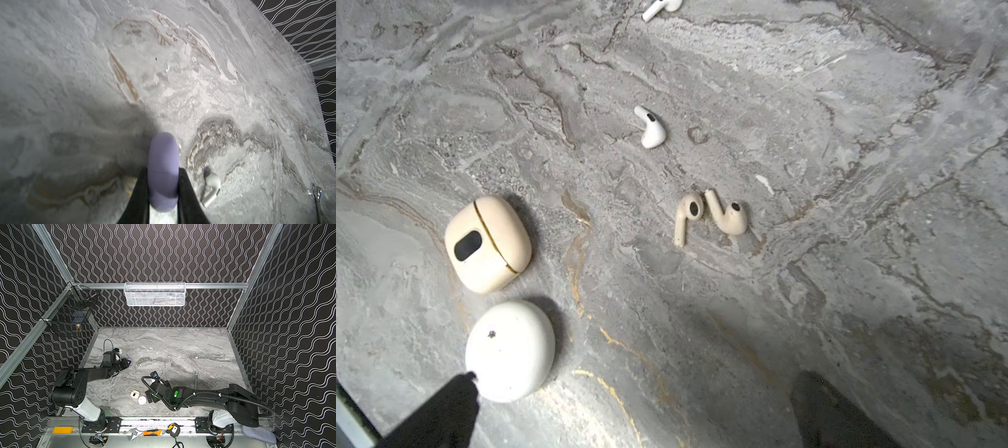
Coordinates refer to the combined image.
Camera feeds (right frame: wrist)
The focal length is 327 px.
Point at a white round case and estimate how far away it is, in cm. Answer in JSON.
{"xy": [510, 350], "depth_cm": 17.3}
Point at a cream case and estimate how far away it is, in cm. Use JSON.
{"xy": [487, 244], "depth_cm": 18.9}
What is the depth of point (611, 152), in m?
0.221
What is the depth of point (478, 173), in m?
0.233
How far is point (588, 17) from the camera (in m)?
0.258
